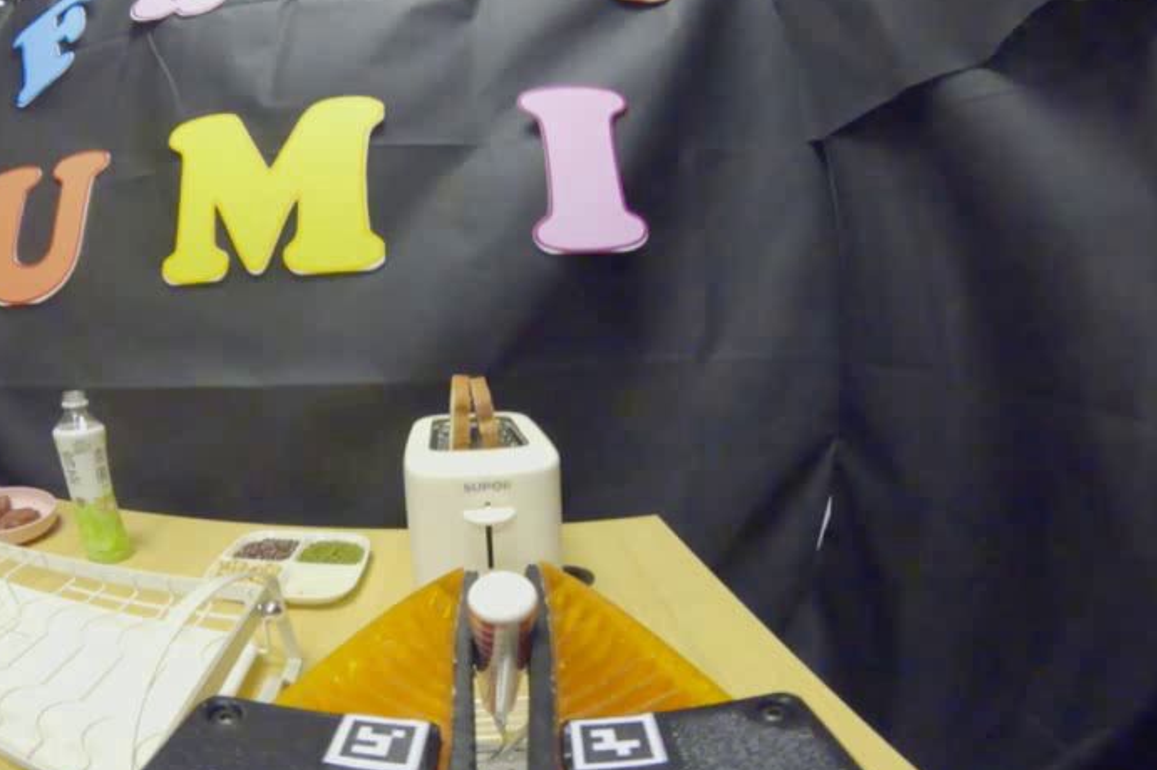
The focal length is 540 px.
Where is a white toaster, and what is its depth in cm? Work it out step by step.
Pixel: (486, 494)
Edge pixels: (405, 502), (560, 487)
Size in pixels = sqrt((560 - 405)**2 + (502 - 487)**2) = 156 px
Physical size ~ 11.4 cm
Distance from the camera = focal length * physical size / size in pixels = 540 * 11.4 / 156 = 39.5 cm
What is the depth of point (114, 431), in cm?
64.2
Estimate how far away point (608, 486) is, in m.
0.735
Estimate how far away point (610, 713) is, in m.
0.070
